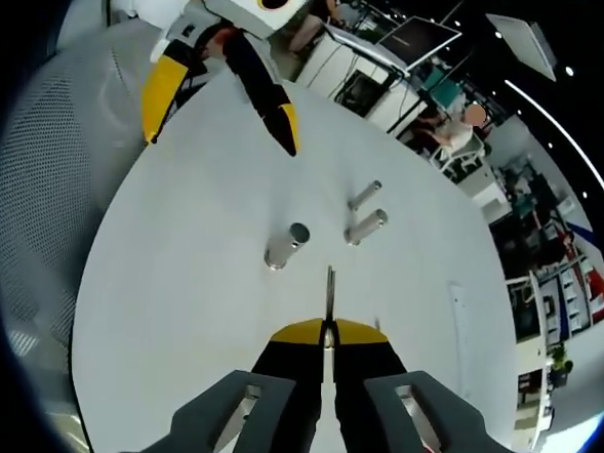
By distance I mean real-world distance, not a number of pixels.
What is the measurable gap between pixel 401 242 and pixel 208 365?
0.336 meters

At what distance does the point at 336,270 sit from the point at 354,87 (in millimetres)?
2691

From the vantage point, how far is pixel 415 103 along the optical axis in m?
1.439

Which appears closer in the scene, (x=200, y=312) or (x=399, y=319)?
(x=200, y=312)

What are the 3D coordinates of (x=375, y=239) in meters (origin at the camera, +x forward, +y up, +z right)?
(0.321, -0.020, 0.113)

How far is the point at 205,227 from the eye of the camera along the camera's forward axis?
8.40 inches

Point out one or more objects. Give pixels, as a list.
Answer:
- cotter pin [330,294]

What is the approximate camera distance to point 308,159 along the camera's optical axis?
1.108 feet

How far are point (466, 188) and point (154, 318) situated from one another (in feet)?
12.319

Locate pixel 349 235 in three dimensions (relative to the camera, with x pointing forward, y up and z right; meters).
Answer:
(0.290, -0.012, 0.064)

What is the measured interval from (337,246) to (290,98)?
13.37 inches

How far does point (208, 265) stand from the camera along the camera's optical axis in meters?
0.197

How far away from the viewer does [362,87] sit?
218.4 centimetres

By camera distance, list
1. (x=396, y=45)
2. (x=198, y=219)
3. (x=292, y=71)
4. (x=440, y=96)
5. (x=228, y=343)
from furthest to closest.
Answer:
(x=292, y=71)
(x=440, y=96)
(x=396, y=45)
(x=198, y=219)
(x=228, y=343)

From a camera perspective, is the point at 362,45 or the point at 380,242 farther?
the point at 362,45

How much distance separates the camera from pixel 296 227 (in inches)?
7.27

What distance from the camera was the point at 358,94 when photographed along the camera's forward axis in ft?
7.391

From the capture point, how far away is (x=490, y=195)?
242.1cm
